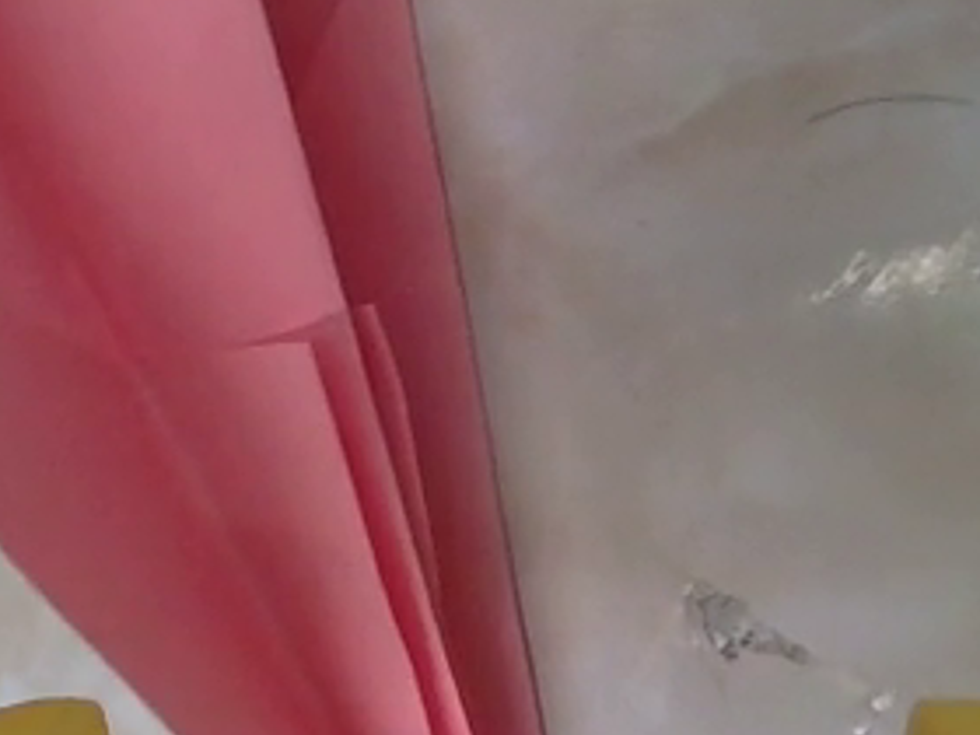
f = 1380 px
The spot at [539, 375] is 0.0 centimeters above the floor.
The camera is 11.9 centimeters above the floor.
